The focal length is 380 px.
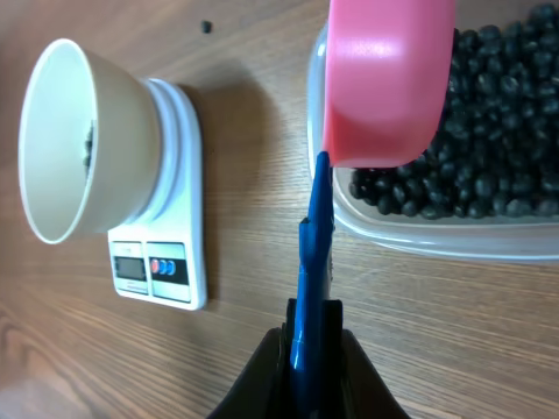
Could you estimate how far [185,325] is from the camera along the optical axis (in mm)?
376

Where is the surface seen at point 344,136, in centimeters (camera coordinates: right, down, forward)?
(2.1, -2.4, 12.1)

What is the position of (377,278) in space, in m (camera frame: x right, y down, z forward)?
(0.063, 0.044, 0.236)

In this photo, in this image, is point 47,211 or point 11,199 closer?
point 47,211

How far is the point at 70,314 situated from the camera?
57.0cm

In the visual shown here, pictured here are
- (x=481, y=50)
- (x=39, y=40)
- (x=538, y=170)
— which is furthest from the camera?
(x=39, y=40)

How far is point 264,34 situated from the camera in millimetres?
305

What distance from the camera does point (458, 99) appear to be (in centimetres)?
17.5

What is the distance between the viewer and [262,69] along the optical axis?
1.008ft

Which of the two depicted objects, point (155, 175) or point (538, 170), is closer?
point (538, 170)

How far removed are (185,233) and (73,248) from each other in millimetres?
309

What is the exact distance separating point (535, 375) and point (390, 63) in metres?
0.171

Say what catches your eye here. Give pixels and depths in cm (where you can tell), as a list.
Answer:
- pink scoop [391,70]: 10.9 cm
- clear tub [490,238]

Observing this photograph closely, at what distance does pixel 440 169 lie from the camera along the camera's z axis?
0.168m

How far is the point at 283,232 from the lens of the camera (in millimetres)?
290

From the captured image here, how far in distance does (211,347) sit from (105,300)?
212 mm

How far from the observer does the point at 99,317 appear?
50.5 cm

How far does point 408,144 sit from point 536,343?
13.4 cm
